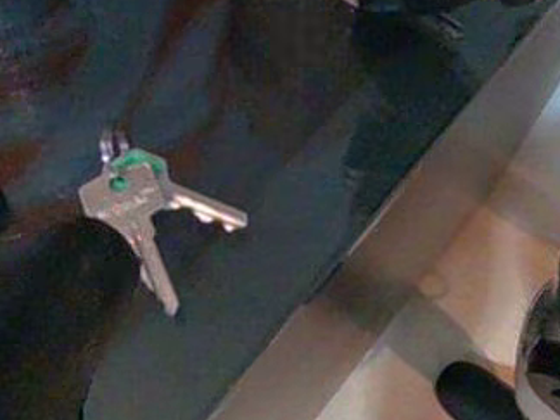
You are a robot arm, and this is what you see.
(1) What is the direct line distance between the point at [154, 99] and the point at [458, 123] in cm? Number only.
Solution: 11.4
(2) Work out how far the point at [47, 190] is from the point at [189, 45]. (in cm) Number only.
Solution: 7.6
(3) I want the one farther from the camera, the point at [154, 99] or the point at [362, 396].
Solution: point at [362, 396]
(4) The point at [14, 208] is how far from the camera in cm? Number only.
Solution: 23.8
(5) Camera-to-point at [47, 25] range in cm? Number only.
Solution: 27.2
(6) Calculate the distance from the point at [362, 396] to the point at [14, 208]. (in cm) Number only.
Solution: 57.3
(7) The point at [47, 190] — depth in cm? Number only.
Solution: 24.1
(8) From where this photo was taken, how far away is the point at [458, 123] in cm? Number only.
Solution: 26.4
